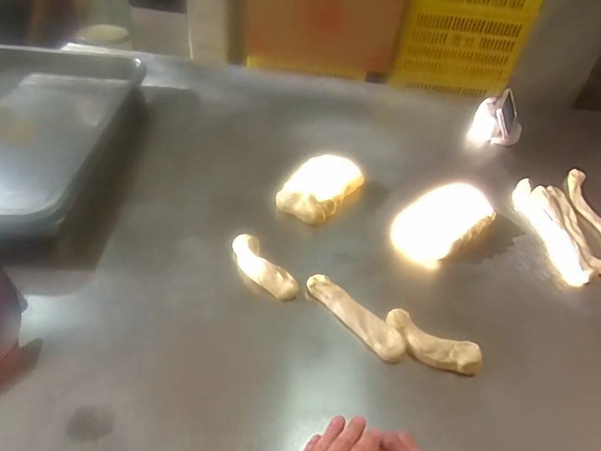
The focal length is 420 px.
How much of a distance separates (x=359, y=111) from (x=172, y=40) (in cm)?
153.4

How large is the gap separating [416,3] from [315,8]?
42.9 centimetres

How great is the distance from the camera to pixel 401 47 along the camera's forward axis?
191.9 cm

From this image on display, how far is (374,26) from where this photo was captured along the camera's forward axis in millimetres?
1867

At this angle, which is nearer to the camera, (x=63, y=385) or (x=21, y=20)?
(x=63, y=385)

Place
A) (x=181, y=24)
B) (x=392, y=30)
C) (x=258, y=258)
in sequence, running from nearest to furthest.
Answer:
(x=258, y=258), (x=392, y=30), (x=181, y=24)

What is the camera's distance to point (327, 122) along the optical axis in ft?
3.302

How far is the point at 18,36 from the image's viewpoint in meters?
2.190

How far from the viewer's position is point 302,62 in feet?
6.664

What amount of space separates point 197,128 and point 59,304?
50.8 centimetres

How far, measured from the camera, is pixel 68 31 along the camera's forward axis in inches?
86.52

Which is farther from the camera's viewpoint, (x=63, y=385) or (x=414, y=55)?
(x=414, y=55)

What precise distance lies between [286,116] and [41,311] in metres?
0.650

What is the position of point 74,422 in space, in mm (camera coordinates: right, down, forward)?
(-252, 220, 472)

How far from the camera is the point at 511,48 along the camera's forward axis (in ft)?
5.919

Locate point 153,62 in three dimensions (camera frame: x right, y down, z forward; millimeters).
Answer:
(-396, -437, 1134)

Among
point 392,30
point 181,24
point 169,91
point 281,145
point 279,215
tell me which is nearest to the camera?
point 279,215

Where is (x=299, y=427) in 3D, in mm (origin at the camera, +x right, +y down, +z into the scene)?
(-1, 243, 509)

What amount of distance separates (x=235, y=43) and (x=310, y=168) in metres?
1.462

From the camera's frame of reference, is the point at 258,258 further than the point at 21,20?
No

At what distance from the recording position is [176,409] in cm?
49.6

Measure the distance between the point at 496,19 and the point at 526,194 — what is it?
126.8cm

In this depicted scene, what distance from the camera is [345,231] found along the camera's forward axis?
2.501 feet
